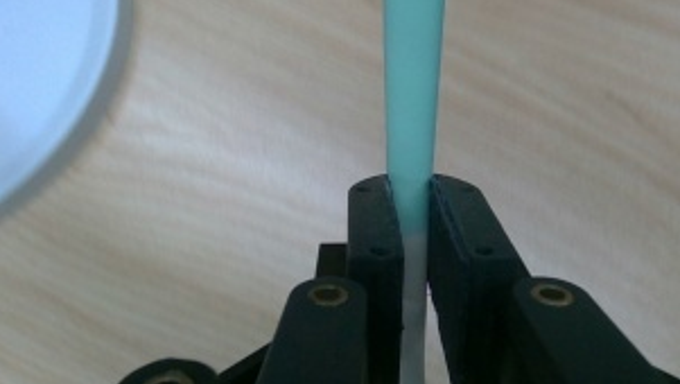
camera range to pixel (290, 172): 8 inches
the slim green-handled utensil @ (414, 50) to pixel (190, 168) straight line: 6 inches
the slim green-handled utensil @ (414, 50) depth (from camera): 3 inches
more distant: pixel (613, 315) or pixel (190, 168): pixel (190, 168)
3D distance between pixel (613, 315) and pixel (125, 41): 9 inches
distance camera to pixel (118, 197): 8 inches
